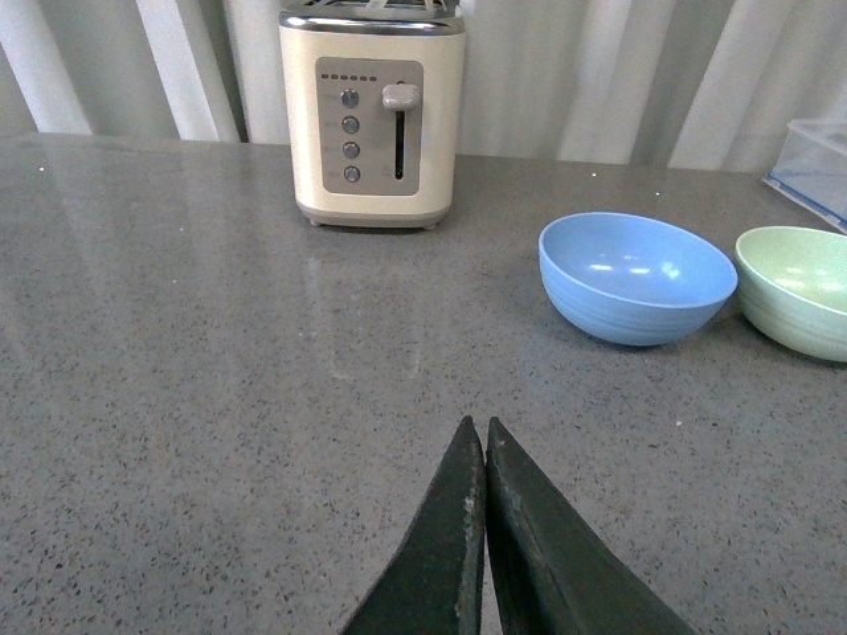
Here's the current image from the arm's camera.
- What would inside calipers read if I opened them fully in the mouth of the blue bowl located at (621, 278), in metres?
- around 0.126 metres
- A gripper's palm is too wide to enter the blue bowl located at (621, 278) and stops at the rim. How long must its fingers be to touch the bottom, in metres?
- around 0.045 metres
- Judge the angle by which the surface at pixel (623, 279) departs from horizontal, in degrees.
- around 20 deg
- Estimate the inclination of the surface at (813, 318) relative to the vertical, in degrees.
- around 19 deg
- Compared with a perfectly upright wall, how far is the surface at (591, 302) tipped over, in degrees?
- around 13 deg
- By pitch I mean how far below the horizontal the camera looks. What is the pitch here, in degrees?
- around 34 deg
